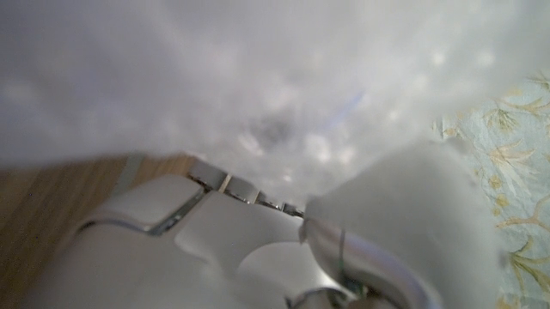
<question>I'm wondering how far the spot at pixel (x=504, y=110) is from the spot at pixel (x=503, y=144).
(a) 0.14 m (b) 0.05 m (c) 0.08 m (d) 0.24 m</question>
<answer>(c)</answer>
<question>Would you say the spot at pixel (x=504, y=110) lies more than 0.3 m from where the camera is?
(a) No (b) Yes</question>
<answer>(b)</answer>
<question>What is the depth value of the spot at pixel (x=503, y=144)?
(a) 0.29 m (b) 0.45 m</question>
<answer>(b)</answer>
